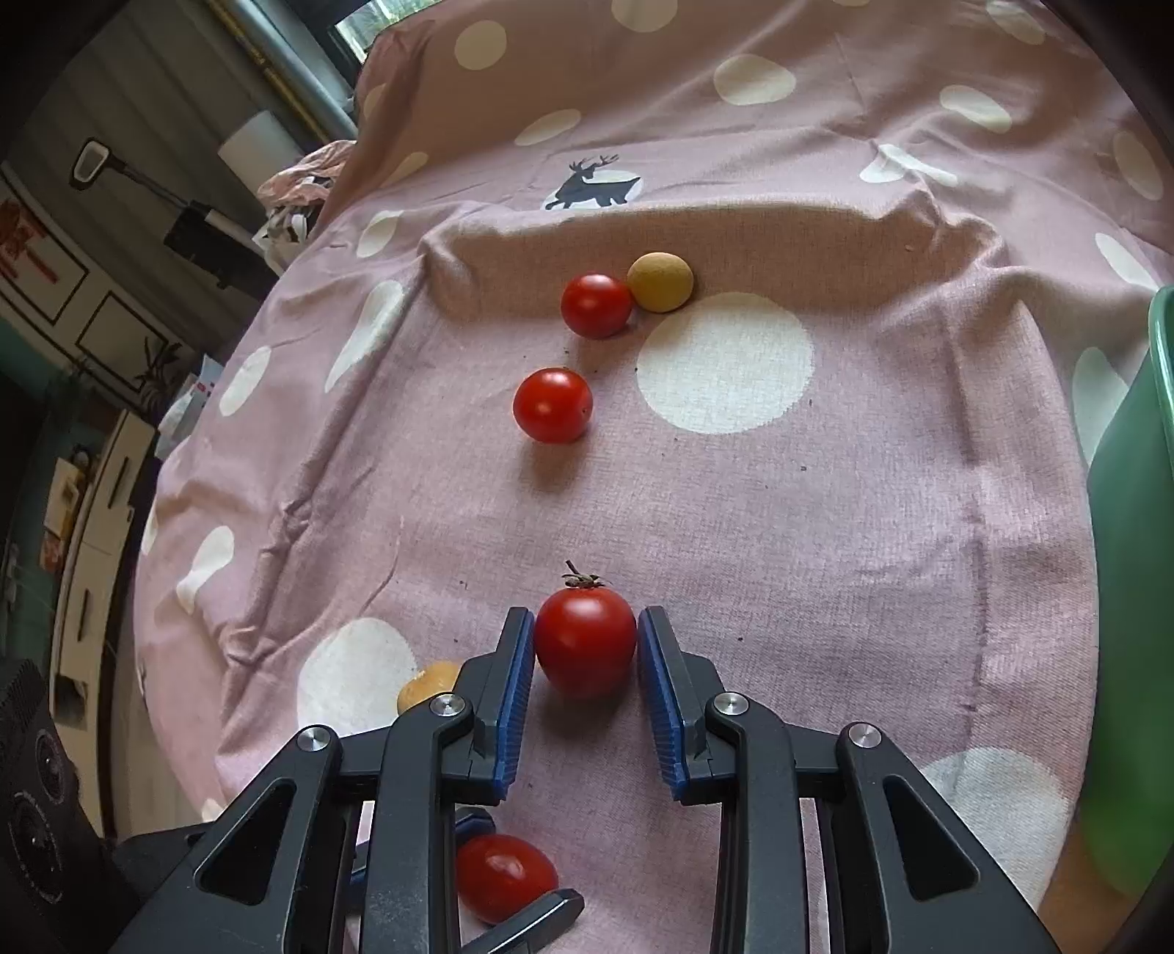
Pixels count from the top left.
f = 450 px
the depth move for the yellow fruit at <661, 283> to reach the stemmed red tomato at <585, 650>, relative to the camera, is closer
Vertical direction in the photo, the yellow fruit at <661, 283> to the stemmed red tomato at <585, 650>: down.
